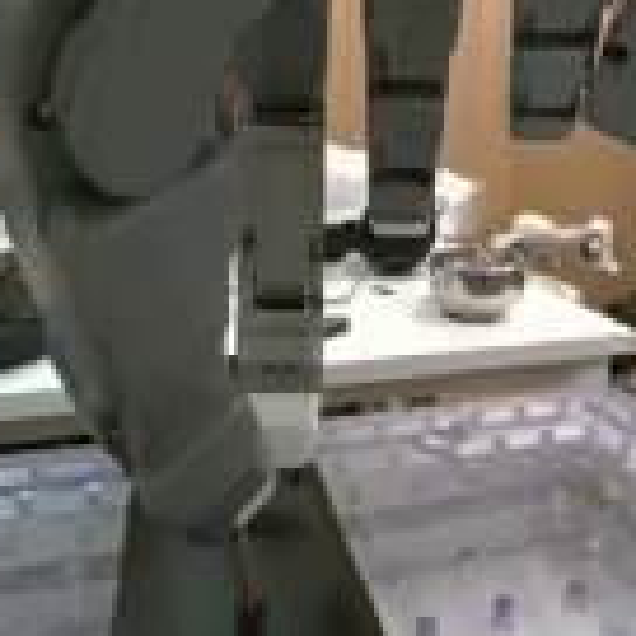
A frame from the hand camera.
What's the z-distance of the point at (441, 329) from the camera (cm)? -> I'd estimate 70.2 centimetres.
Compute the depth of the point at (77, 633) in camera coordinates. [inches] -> 7.4 inches or so.
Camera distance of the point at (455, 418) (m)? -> 0.310 metres, roughly.
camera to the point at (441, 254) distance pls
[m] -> The point at (441, 254) sits about 0.775 metres away.
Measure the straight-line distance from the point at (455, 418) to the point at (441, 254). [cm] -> Best guess: 48.2 centimetres.
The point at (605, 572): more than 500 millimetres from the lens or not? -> nope
